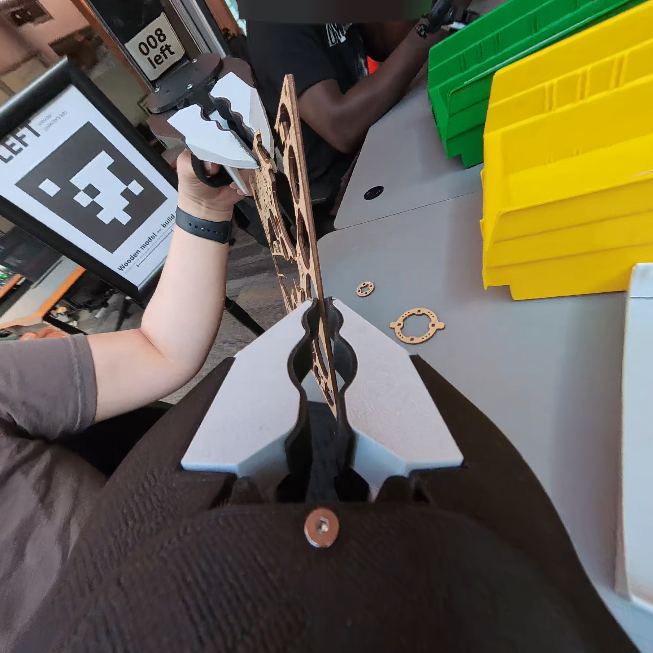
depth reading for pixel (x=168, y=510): 0.06 m
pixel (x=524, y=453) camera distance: 0.19 m
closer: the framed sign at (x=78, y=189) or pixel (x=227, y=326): The framed sign at (x=78, y=189)
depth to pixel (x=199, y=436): 0.07 m
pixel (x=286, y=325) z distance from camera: 0.11 m
